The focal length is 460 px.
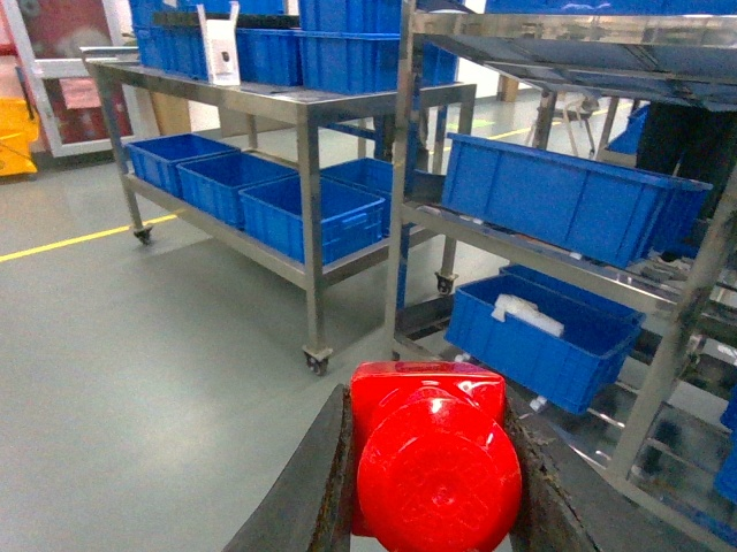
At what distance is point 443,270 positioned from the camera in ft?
6.826

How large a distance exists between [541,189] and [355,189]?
34.86 inches

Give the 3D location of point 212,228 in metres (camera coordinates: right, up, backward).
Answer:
(-0.631, 0.228, -1.796)

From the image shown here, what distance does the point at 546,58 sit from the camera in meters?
0.968

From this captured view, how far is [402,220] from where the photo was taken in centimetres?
118.6

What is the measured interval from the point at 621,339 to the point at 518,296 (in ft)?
1.069

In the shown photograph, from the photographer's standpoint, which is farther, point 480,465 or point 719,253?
point 719,253

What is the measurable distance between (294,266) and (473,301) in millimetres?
592

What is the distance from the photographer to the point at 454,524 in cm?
7.1

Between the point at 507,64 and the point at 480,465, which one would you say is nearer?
the point at 480,465

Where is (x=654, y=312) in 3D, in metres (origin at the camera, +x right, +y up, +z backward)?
(0.497, -0.045, -0.818)

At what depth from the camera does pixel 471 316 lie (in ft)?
4.238

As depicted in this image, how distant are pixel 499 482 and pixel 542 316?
1.181 m

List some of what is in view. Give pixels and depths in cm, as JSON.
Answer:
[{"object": "red block", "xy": [432, 461], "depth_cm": 7.3}, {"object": "shelf", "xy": [403, 173], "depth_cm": 112.9}]

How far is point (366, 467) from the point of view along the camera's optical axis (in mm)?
75

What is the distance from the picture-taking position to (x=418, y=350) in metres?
1.328

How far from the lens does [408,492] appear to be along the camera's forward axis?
0.238 ft

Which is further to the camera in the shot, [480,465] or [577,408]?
[577,408]
